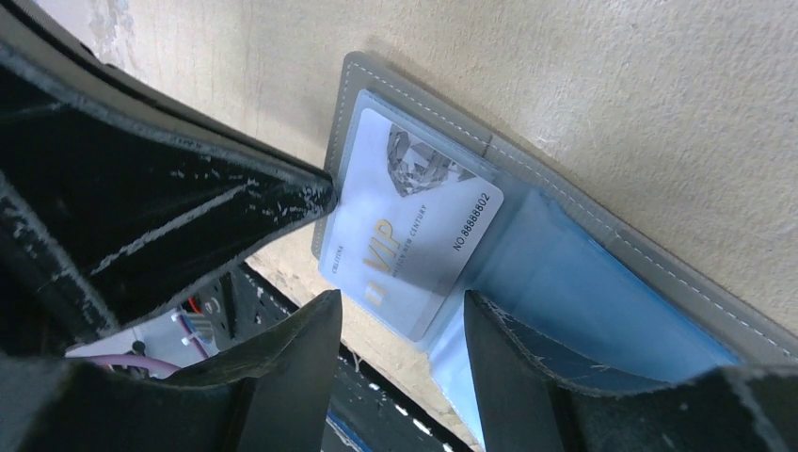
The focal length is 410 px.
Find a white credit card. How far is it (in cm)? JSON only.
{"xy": [411, 218], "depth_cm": 14.6}
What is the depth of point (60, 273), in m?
0.097
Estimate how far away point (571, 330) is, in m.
0.121
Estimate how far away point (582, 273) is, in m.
0.115
